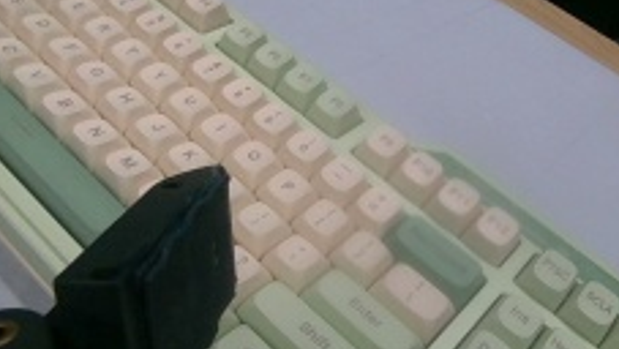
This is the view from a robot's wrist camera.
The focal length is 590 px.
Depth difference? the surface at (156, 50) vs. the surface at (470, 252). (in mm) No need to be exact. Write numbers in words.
forty-nine millimetres

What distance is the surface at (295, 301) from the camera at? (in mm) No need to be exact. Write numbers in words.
one hundred ninety-one millimetres

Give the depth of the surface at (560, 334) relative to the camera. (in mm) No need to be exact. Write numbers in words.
one hundred ninety-two millimetres

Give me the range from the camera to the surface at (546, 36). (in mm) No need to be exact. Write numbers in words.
four hundred twenty-three millimetres

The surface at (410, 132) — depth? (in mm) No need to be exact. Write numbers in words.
three hundred thirteen millimetres

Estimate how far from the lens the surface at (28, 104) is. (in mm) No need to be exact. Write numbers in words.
two hundred thirty-eight millimetres

